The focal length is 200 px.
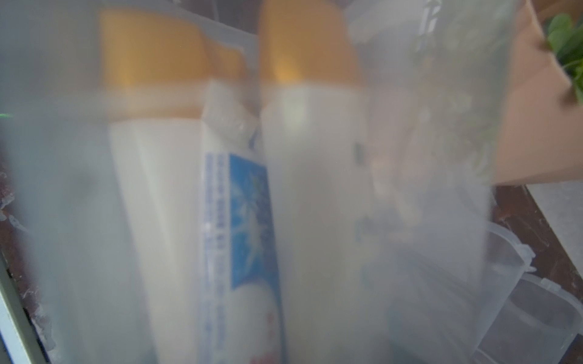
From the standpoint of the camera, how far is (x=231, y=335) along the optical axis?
82mm

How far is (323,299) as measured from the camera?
0.111m

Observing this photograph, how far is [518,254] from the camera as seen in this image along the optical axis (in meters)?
0.243

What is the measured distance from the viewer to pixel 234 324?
82 millimetres

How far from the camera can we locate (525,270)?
246 mm

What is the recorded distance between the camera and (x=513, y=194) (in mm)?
398
